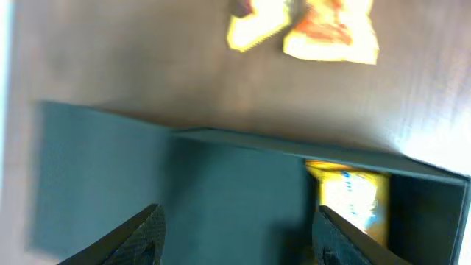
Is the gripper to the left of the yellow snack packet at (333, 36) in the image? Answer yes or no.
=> yes
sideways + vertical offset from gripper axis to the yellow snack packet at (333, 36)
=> 7.6 centimetres to the right, 5.8 centimetres up
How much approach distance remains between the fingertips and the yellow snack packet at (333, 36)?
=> about 13.2 centimetres
